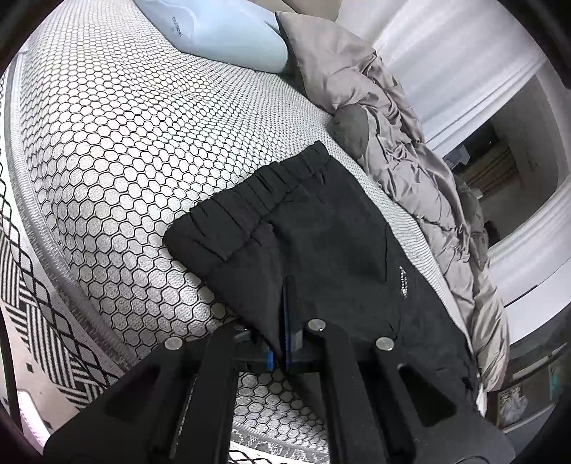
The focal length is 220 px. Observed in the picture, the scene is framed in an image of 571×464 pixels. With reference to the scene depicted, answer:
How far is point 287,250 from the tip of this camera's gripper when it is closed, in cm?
3.6

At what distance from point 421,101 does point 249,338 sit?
87.92 inches

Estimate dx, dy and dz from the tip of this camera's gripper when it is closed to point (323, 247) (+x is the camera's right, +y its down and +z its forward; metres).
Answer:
(0.039, -0.012, 0.062)

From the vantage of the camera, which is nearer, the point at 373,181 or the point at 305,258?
the point at 305,258

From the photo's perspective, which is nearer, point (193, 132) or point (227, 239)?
point (227, 239)

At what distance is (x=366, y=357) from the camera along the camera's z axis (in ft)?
0.22

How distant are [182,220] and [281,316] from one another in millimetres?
74

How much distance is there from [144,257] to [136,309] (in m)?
0.03

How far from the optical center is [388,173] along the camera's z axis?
0.50m

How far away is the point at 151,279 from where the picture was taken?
9.6 cm

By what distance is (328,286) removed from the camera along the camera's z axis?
17.8cm

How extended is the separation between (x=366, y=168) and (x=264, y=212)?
0.39m

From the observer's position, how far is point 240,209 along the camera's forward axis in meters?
0.14

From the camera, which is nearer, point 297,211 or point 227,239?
point 227,239

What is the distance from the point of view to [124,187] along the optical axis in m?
0.10

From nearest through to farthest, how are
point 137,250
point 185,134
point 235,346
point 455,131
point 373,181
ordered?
point 235,346, point 137,250, point 185,134, point 373,181, point 455,131

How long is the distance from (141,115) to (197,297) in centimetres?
14.1

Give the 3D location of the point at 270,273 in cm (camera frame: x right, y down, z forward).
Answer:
(-0.6, 2.9, 12.0)

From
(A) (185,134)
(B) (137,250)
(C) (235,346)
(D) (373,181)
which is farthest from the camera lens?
(D) (373,181)

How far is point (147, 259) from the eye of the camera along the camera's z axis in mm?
99

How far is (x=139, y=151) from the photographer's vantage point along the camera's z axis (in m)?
0.12

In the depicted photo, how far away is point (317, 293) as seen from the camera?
167 mm

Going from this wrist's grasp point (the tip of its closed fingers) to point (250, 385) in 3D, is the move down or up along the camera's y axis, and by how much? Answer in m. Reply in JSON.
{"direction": "down", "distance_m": 0.061}

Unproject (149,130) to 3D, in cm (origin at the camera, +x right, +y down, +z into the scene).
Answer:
(-9.8, -6.9, 13.1)

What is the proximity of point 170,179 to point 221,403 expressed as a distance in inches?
5.29

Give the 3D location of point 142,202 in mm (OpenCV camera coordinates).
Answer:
(-81, -12, 110)

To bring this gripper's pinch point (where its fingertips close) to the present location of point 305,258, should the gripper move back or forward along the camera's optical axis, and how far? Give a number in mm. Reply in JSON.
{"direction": "forward", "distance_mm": 42}
